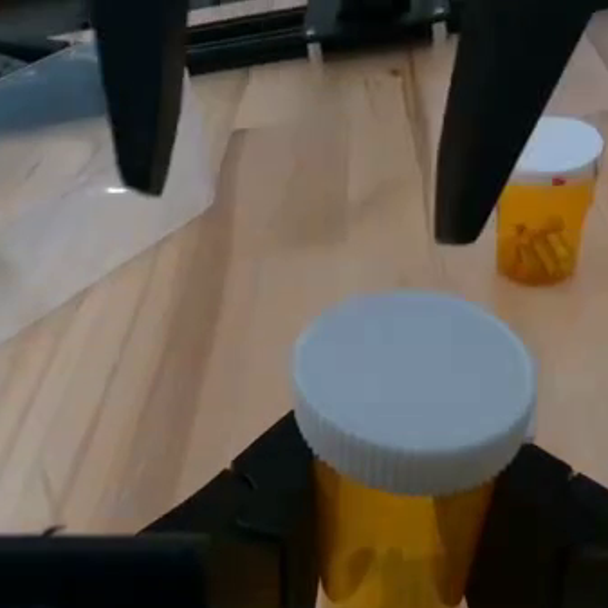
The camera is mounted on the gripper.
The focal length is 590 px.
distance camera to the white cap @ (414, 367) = 6 cm
